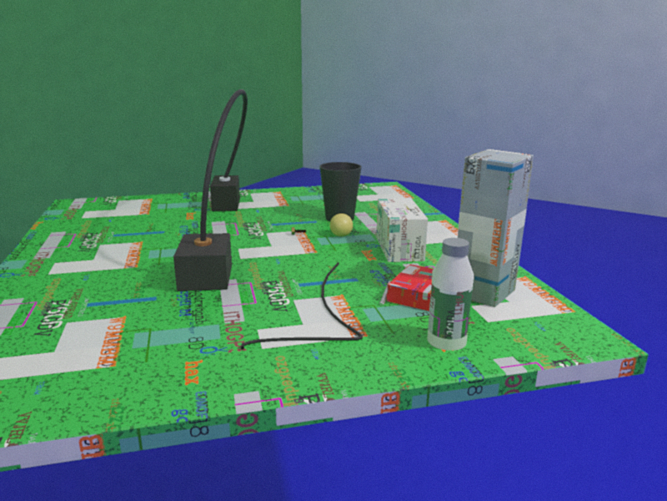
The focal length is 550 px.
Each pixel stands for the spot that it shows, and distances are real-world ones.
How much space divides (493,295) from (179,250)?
45.1 centimetres

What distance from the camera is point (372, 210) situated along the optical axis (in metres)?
1.196

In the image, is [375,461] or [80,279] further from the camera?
[375,461]

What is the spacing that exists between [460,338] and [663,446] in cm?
133.7

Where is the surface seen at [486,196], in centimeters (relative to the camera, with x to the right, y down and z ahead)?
(20.2, -7.1, 72.7)

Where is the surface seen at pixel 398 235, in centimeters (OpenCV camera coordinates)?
(10.6, -2.4, 90.3)

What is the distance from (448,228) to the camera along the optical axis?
3.569 feet

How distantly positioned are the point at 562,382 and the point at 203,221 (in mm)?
525

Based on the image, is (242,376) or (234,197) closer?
(242,376)

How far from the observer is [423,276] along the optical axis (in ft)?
2.612

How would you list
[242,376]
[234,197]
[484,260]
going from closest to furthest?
[242,376] < [484,260] < [234,197]

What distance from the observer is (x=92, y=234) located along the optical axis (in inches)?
40.91

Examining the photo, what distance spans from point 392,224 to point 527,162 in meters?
0.241

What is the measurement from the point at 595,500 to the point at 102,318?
4.326ft

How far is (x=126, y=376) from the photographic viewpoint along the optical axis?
603 mm

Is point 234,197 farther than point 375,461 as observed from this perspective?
No

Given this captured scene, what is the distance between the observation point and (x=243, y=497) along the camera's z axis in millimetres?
1420

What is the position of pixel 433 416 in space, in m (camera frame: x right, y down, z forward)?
(0.313, 0.519, 1.732)

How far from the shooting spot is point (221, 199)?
1.171 m

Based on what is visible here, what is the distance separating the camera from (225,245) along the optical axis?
821 mm

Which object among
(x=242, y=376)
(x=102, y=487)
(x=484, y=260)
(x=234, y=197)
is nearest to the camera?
(x=242, y=376)

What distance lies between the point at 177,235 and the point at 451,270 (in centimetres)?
59.5

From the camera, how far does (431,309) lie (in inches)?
25.96
